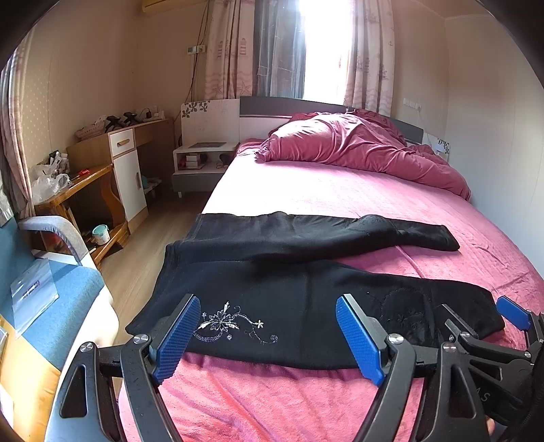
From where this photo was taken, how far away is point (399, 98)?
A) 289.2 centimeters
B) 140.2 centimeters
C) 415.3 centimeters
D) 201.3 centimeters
B
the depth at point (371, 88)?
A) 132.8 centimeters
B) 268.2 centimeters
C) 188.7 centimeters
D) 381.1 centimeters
A
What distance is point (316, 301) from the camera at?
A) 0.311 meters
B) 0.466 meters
A
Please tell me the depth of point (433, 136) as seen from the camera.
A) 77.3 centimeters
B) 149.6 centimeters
B
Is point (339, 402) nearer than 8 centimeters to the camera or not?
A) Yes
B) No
B
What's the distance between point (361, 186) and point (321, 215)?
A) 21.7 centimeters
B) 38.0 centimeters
B
